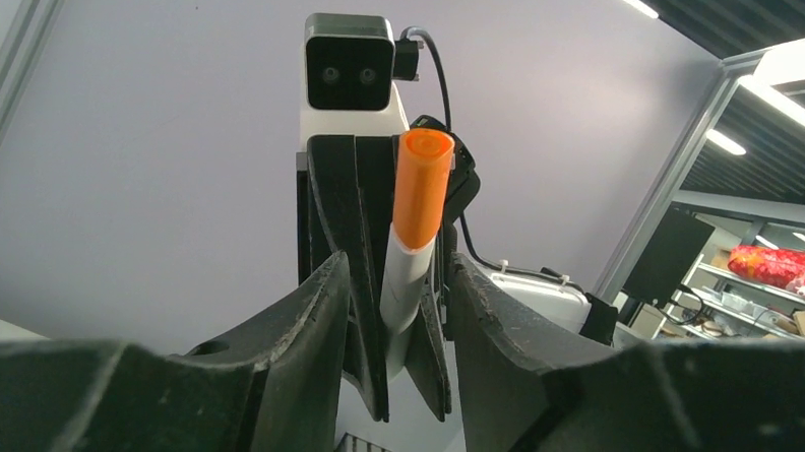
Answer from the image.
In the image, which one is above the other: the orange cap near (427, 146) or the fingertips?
The orange cap near (427, 146)
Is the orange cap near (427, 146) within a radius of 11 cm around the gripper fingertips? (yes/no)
Yes
